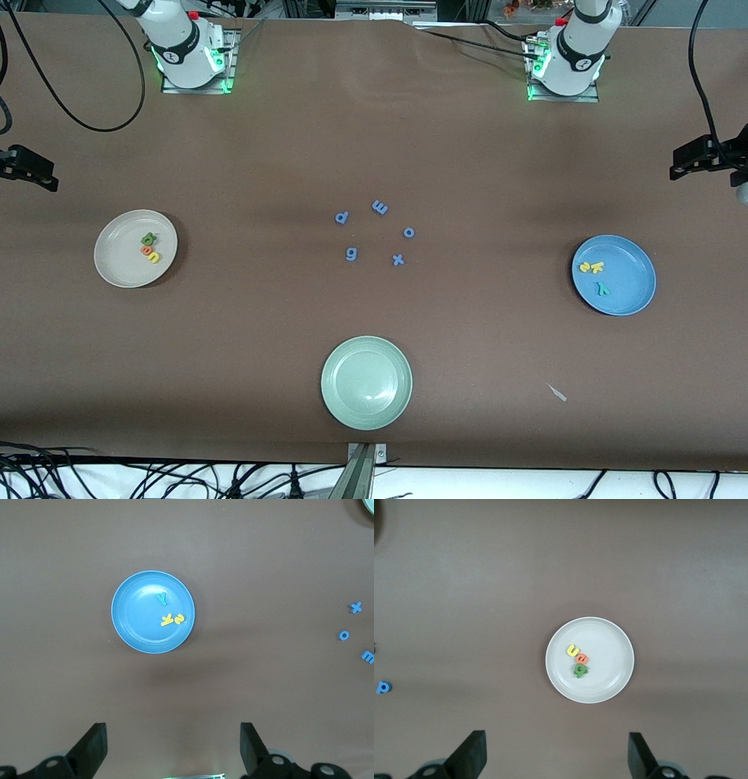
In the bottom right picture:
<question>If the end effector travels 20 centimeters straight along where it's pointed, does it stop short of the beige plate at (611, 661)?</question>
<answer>Yes</answer>
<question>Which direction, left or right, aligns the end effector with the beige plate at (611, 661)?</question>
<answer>right</answer>
